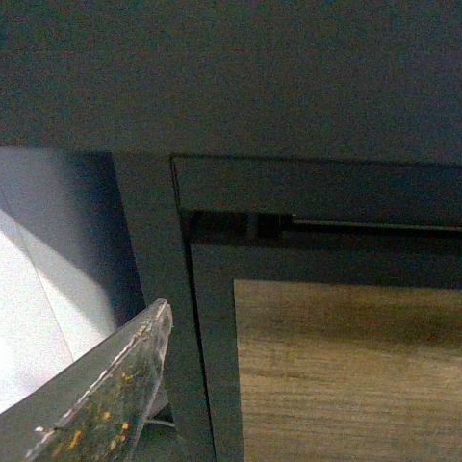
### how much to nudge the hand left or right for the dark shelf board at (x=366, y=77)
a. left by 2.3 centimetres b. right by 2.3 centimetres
b.

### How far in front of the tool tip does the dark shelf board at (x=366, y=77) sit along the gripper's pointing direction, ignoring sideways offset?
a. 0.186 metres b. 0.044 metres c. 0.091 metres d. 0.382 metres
c.

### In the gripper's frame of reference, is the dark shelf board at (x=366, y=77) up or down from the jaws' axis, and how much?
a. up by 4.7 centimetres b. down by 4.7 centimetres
a.

